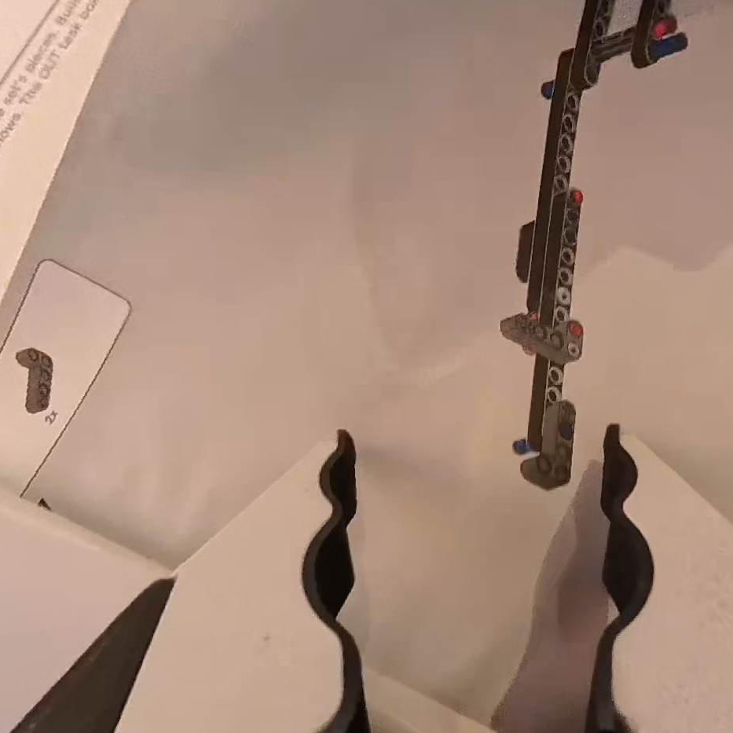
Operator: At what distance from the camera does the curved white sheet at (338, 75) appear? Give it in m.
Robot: Around 0.180 metres.
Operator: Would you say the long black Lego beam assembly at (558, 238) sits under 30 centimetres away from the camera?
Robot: Yes.
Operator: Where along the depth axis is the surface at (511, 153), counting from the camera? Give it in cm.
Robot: Around 17.1 centimetres.
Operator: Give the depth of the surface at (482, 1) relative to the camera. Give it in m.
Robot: Around 0.179 metres.
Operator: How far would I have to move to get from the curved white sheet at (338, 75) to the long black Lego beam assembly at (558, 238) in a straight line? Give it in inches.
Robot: Around 2.7 inches.
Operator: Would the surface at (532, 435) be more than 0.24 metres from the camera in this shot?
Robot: No.
